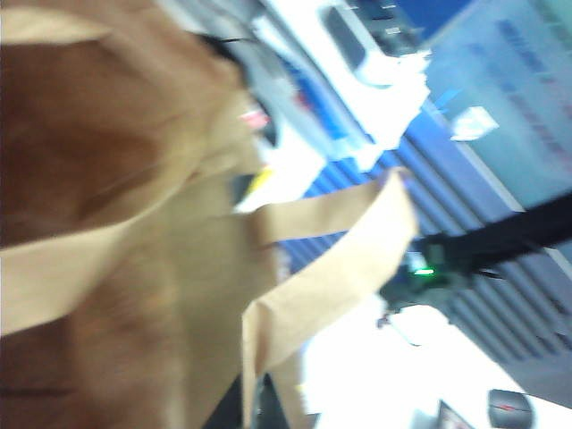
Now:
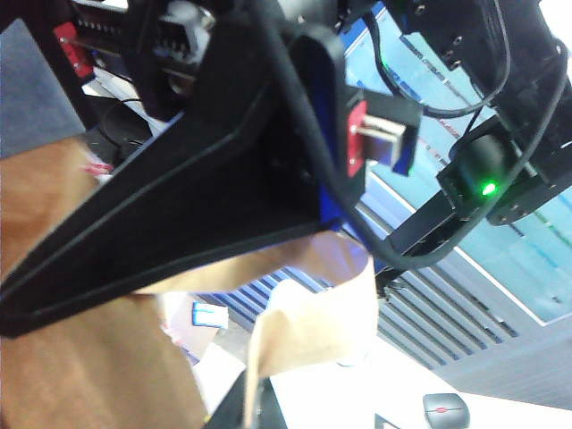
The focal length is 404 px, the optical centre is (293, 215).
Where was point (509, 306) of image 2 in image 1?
out of view
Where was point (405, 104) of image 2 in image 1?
moved
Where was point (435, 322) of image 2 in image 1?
[503, 318]
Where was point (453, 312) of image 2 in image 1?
[526, 311]
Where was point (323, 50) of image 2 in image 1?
moved
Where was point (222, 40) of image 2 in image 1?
moved
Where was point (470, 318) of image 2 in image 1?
[544, 321]
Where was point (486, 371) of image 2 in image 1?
[550, 378]
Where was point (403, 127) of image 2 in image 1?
moved
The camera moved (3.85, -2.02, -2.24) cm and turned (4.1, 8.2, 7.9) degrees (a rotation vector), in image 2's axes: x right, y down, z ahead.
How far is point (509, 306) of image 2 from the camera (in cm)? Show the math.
Match in image 1: out of view, so can't triangulate
Depth by eye ~ 116.6 cm
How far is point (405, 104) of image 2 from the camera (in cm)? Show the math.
Match in image 1: it moved, so can't triangulate
Depth by eye ~ 10.8 cm
